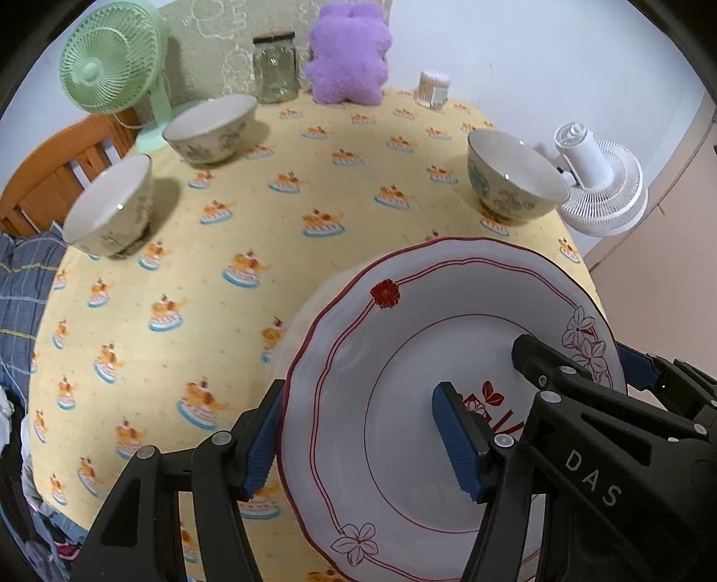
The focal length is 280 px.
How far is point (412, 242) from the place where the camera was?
0.241 metres

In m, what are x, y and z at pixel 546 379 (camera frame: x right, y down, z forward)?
(0.074, 0.027, 0.090)

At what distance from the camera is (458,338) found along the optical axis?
13.0 centimetres

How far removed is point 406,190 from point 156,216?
0.949ft

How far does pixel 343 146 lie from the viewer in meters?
0.304

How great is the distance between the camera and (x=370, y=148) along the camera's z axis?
305 millimetres

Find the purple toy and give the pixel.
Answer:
[349, 53]

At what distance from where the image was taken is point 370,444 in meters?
0.112

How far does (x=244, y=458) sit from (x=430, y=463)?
0.282ft

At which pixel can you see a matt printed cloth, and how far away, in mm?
[278,214], 245 mm

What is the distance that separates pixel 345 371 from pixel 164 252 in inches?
9.20

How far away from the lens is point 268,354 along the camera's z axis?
188 millimetres

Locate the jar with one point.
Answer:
[274,68]

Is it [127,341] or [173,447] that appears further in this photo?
[127,341]

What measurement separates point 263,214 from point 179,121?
0.679 ft

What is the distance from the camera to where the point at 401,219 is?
0.831 ft

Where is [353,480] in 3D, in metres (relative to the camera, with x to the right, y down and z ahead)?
(-0.004, 0.071, 0.101)

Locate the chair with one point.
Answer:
(58, 165)

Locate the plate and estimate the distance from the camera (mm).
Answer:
(404,359), 126 mm

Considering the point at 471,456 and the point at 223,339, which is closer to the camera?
the point at 471,456

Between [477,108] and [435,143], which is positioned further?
[477,108]

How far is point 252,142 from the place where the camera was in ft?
0.994
